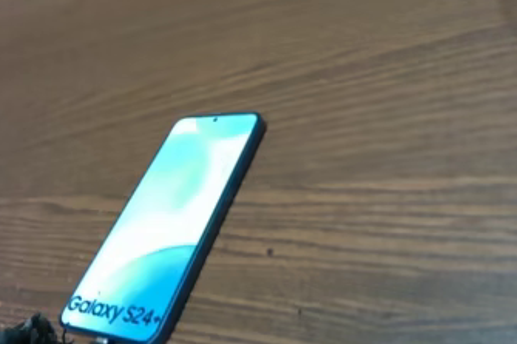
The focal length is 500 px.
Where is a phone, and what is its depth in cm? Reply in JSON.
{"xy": [125, 304], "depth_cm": 26.5}
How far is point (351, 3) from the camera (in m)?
0.397
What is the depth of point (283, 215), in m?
0.278
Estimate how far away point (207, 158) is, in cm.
32.0
